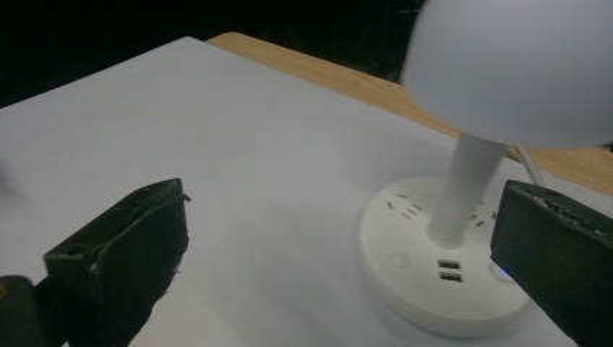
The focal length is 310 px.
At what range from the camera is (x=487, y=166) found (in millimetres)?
160

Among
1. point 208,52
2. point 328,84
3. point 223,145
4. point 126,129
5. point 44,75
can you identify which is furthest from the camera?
point 44,75

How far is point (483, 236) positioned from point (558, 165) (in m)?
0.186

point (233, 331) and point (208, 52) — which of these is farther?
point (208, 52)

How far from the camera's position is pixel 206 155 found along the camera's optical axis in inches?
13.18

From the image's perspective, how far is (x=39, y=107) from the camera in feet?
1.382

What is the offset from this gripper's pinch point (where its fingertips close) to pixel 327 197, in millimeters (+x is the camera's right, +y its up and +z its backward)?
(11, -13, -171)

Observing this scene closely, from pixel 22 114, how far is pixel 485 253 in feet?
1.800

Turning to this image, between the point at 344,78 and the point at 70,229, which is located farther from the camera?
the point at 344,78

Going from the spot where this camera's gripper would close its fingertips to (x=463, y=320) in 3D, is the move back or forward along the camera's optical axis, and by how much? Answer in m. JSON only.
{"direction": "forward", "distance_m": 0.064}

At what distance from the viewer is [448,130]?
349 millimetres

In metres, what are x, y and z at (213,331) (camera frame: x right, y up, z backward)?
(-0.061, -0.104, -0.206)

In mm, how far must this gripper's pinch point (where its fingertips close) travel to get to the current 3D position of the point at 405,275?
114

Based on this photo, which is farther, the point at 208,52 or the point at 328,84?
the point at 208,52

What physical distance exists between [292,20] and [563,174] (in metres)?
1.415

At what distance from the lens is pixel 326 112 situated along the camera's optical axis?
38.0 centimetres

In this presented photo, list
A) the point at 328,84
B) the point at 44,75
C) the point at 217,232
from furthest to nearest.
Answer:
the point at 44,75
the point at 328,84
the point at 217,232

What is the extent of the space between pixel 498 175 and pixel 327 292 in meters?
0.196

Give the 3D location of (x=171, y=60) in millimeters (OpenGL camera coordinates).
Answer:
(-219, 187, -510)

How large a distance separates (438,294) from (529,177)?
0.578 feet

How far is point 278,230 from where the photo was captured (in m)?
0.261

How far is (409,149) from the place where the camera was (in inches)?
12.71

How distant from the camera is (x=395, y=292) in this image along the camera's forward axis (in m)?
0.190

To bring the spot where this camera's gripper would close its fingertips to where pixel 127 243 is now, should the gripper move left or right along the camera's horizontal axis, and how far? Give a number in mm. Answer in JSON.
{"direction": "left", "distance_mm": 45}

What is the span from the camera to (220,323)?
0.210 metres

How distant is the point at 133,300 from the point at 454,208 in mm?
173

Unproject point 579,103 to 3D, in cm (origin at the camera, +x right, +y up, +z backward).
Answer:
(8.7, 2.3, -9.9)
